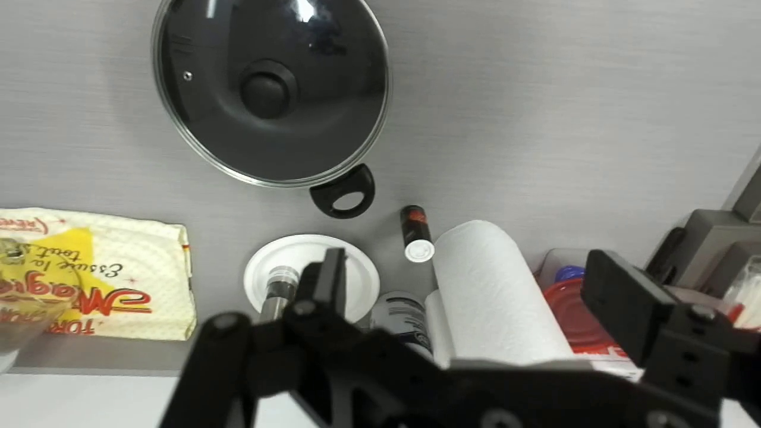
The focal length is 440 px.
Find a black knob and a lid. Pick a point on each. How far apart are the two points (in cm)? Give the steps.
Black knob: pixel (265, 96), depth ≈ 40.8 cm
Lid: pixel (273, 73), depth ≈ 40.5 cm
Difference in the image plane ≈ 2.2 cm
Depth difference = 40.8 − 40.5 = 0.3 cm
Straight-line distance = √(difference in the image plane² + depth difference²) = √(2.2² + 0.3²) = 2.2 cm
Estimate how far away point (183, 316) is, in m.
0.792
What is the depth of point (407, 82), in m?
0.565
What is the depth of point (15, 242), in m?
0.655
